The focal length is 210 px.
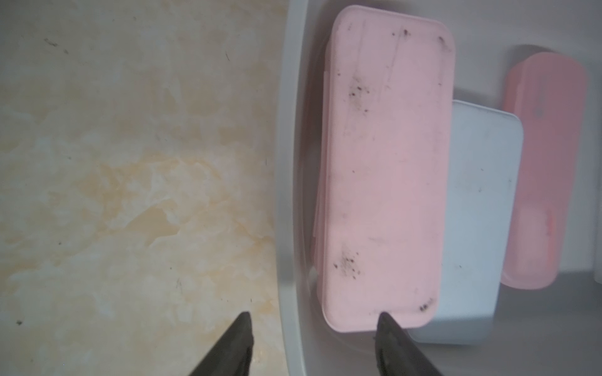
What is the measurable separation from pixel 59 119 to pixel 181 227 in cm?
12.2

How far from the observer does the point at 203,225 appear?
186mm

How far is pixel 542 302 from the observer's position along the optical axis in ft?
0.721

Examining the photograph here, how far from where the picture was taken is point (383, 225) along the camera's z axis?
14.0 centimetres

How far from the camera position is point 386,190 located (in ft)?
0.453

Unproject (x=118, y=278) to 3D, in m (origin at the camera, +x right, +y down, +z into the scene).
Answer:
(-0.160, 0.066, 0.179)

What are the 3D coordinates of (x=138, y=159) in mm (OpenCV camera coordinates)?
(-141, -29, 176)

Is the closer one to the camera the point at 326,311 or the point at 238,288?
the point at 326,311

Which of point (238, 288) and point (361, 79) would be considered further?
point (238, 288)

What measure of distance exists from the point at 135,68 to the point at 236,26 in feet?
0.294

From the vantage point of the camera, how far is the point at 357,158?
0.134 meters

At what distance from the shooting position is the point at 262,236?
19.2 cm

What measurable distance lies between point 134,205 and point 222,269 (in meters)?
0.089

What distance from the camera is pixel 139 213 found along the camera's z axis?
0.179 metres

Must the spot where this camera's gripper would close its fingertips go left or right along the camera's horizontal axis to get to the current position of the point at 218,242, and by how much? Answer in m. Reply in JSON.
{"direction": "left", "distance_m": 0.079}

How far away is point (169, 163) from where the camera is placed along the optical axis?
0.179 m

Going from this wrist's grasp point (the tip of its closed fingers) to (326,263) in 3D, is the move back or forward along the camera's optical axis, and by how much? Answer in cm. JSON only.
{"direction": "forward", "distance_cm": 4.2}

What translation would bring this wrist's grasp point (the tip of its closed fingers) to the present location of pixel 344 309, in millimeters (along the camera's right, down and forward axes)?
(25, 20, 45)

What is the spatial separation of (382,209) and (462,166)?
90 millimetres

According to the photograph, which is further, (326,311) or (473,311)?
(473,311)

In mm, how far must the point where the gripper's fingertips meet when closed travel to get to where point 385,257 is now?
72

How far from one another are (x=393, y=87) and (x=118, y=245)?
24.2 centimetres

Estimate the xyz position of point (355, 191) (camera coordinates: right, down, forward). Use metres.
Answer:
(0.032, -0.003, 0.136)

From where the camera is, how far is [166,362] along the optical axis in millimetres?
187

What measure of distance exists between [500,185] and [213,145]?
246mm
